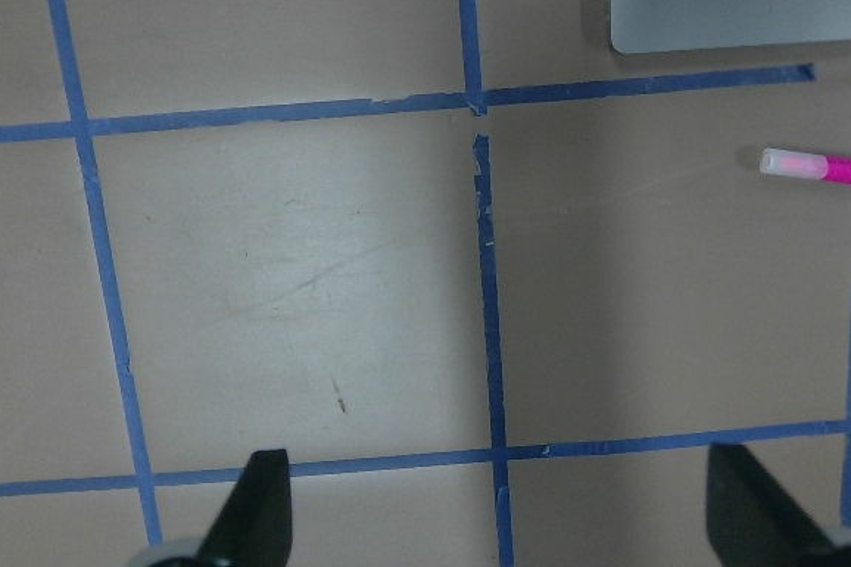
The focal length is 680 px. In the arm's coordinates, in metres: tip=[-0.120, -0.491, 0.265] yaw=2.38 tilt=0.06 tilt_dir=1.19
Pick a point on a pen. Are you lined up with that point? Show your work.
Pen: at (835, 168)
Where the gripper would land: (454, 234)
Offset right in the picture ≈ 0.233 m
Offset up in the picture ≈ 0.038 m
Picture right, in the arm's axes = (cos(yaw), sin(yaw)) = (cos(2.38), sin(2.38)) = (-0.724, 0.690)
Picture up, in the arm's axes = (-sin(yaw), cos(yaw)) = (-0.690, -0.724)
Move = offset right · picture right + offset up · picture up = 0.233 · (-0.724, 0.690) + 0.038 · (-0.690, -0.724) = (-0.195, 0.133) m
Goal = tip + move = (-0.120, -0.491) + (-0.195, 0.133) = (-0.315, -0.358) m
Length of the move = √((-0.195)² + 0.133²) = 0.236 m
Lined up (within 0.02 m)? 0.236 ≥ 0.02, so no
